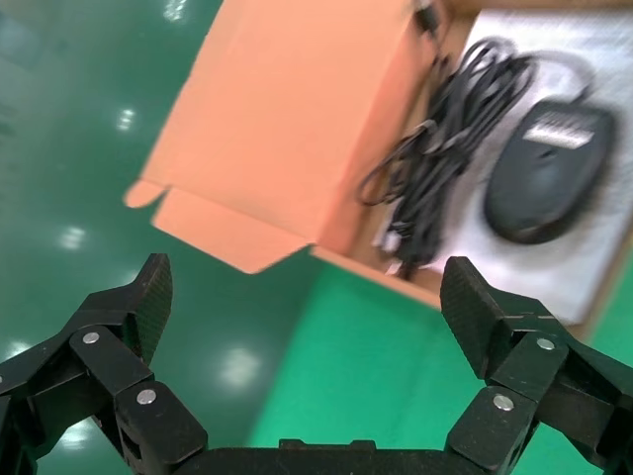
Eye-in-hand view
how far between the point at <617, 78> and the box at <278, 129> Somewhere around 22.0 cm.
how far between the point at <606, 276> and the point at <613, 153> Somewhere around 6.8 cm.
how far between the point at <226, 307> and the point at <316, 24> Somewhere around 25.5 cm.
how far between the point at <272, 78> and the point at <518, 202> Somewhere around 21.0 cm.
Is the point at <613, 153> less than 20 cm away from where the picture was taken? no
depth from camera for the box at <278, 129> The camera is 33.7 cm from the box at <278, 129>.
